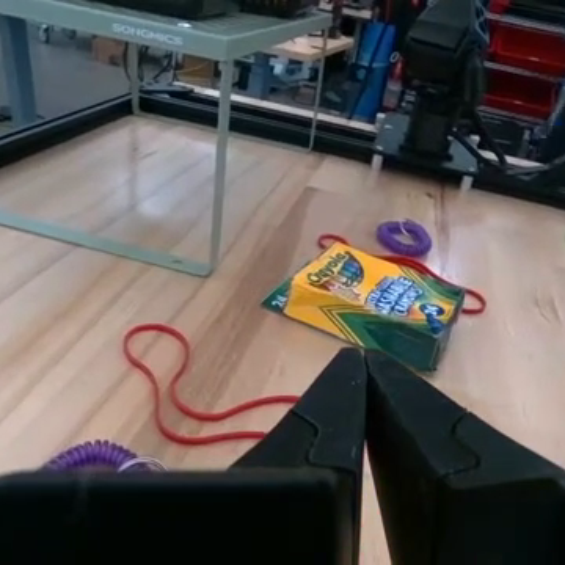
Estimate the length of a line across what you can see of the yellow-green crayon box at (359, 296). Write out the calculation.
Actual size ≈ 10.0 cm
Edges: (298, 271), (450, 333)
Apparent size = sqrt((450 - 298)^2 + (333 - 271)^2) = 164 px
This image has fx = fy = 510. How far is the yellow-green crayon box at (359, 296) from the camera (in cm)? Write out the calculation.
Distance = focal length * actual size / apparent size = 510 * 10.0 / 164 = 31.1 cm
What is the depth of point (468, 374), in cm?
30.8
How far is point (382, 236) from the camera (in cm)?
43.9
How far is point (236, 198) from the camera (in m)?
0.467
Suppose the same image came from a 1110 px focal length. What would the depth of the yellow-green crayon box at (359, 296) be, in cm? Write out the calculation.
Distance = focal length * actual size / apparent size = 1110 * 10.0 / 164 = 67.7 cm
